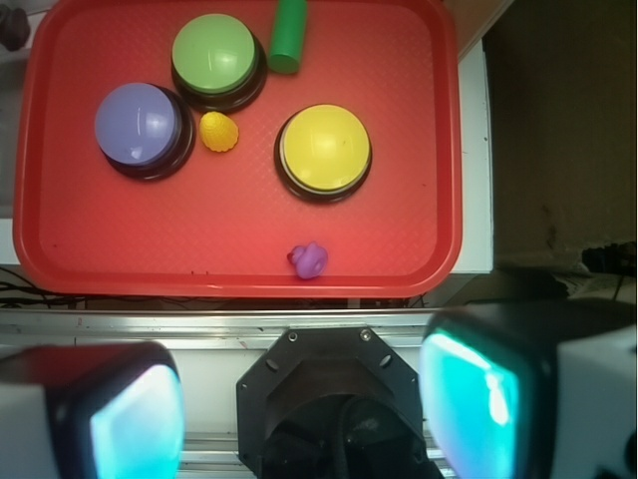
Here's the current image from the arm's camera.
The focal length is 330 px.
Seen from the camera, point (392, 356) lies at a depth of 0.274 metres.
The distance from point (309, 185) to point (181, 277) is 0.138 metres.
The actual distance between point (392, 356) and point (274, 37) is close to 0.293 metres.
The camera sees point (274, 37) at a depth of 0.280 metres.
